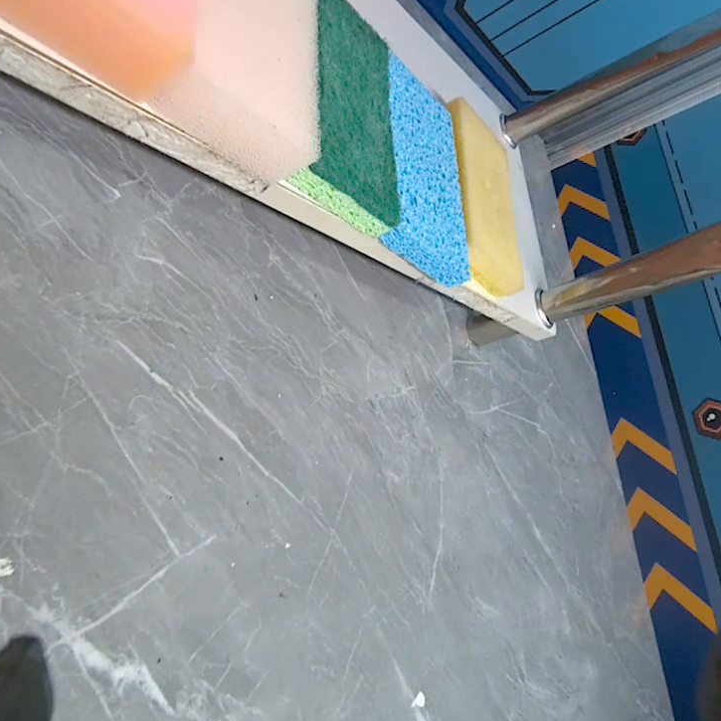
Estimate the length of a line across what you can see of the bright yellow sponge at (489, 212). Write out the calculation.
Actual span ≈ 12.3 cm
Opposite edges: (476, 113), (501, 296)
Span in the image = √((501 − 476)² + (296 − 113)²) = 185 px
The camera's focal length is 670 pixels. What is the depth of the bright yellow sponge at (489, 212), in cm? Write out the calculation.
Distance = focal length × actual span ÷ span in the image = 670 × 12.3 ÷ 185 = 44.5 cm
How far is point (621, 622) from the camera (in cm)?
65.9
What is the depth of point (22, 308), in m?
0.253
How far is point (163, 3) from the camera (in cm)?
22.6
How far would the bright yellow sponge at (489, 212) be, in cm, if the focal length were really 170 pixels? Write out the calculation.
Distance = focal length × actual span ÷ span in the image = 170 × 12.3 ÷ 185 = 11.3 cm
